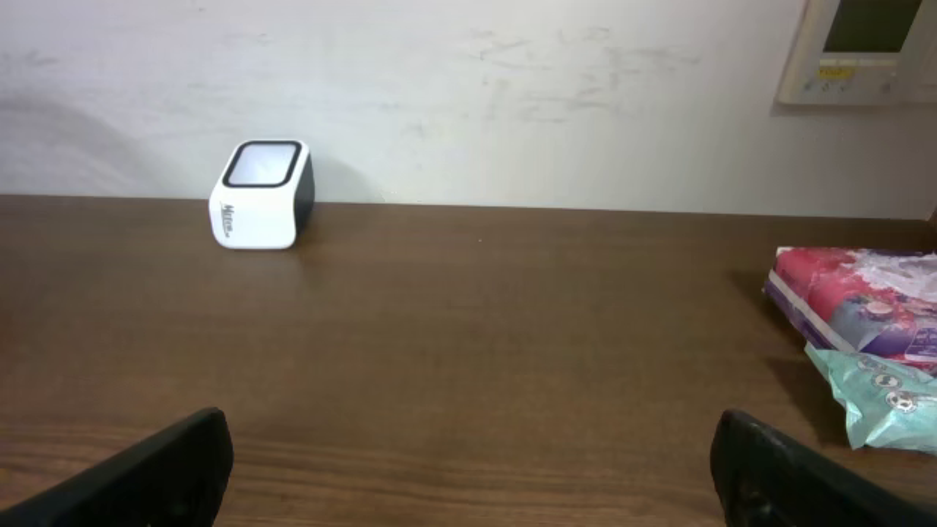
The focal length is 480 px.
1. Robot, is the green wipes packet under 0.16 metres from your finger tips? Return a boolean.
false
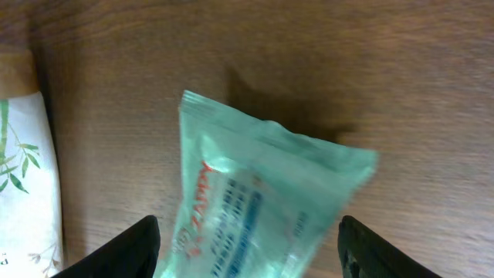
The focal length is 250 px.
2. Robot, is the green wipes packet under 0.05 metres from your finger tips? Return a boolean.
true
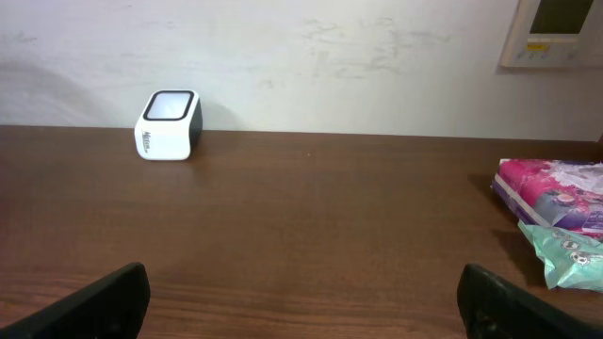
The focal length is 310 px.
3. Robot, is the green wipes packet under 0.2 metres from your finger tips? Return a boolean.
false
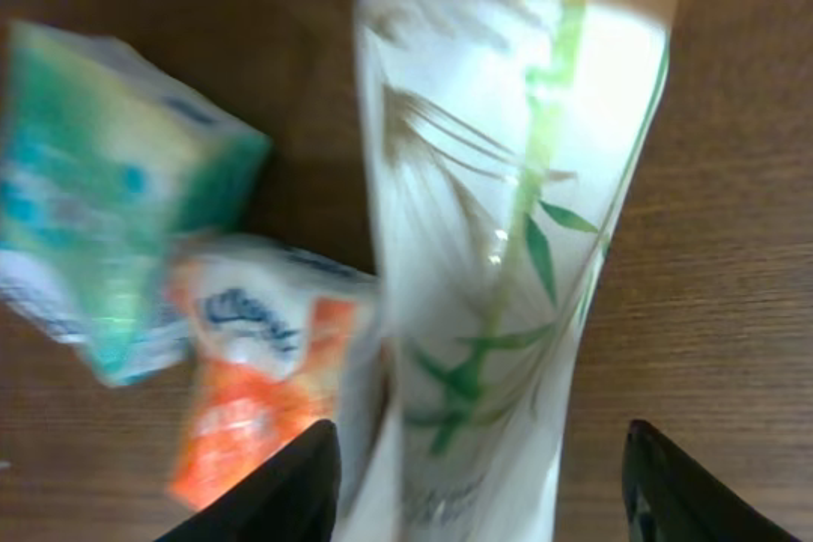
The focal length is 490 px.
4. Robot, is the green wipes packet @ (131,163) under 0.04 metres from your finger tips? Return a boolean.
false
